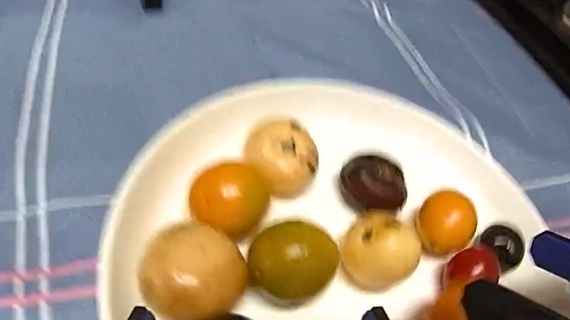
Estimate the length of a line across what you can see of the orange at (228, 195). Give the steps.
Actual span ≈ 3.5 cm
Opposite edges: (195, 178), (264, 214)
Span in the image = sqrt((264 - 195)^2 + (214 - 178)^2) = 78 px
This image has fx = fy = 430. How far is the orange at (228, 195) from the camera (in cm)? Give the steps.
Depth = focal length * actual span / span in the image = 430 * 3.5 / 78 = 19.3 cm
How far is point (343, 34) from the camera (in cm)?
35.1
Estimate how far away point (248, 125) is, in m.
0.236
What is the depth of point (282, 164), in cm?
21.6
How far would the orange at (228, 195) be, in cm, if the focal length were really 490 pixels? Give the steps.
Depth = focal length * actual span / span in the image = 490 * 3.5 / 78 = 22.0 cm
